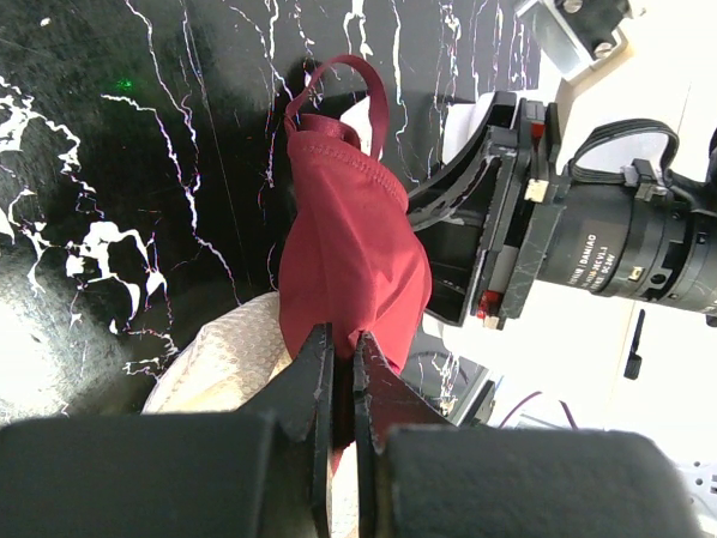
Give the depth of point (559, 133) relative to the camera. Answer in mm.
Roughly 186 mm
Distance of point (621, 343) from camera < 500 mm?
Yes
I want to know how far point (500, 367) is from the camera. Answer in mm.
Roughly 400 mm
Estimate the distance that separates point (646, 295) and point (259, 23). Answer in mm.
Roughly 216 mm
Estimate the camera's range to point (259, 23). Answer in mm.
Roughly 213 mm
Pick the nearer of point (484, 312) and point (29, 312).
Point (29, 312)
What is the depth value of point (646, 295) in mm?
Roughly 212 mm
